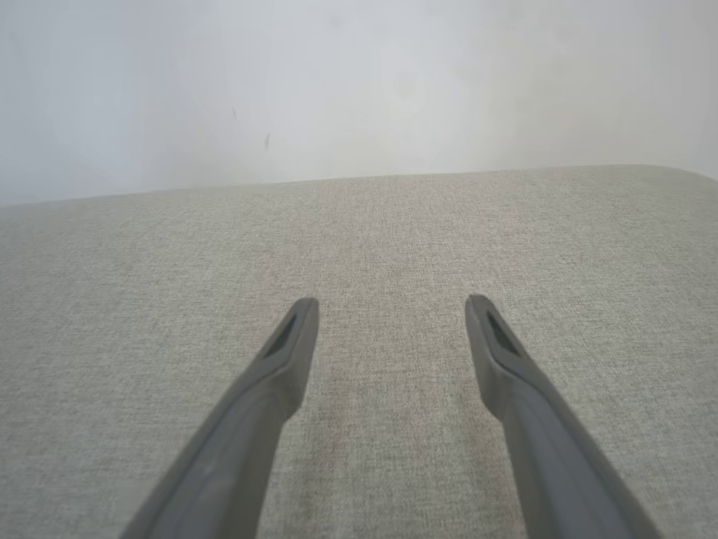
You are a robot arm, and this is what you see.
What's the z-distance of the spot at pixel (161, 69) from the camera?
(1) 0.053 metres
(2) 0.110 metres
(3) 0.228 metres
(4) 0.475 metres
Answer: 4
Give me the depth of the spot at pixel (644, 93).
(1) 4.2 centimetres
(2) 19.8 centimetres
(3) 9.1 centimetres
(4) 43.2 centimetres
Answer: 4
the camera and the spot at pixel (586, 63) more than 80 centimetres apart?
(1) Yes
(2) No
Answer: 2
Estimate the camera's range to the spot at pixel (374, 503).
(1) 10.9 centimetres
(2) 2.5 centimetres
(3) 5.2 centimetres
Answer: 1
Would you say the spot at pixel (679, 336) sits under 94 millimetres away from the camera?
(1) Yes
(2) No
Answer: 2
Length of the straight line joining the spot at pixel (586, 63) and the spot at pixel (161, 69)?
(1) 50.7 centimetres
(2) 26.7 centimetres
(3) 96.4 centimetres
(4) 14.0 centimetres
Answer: 1
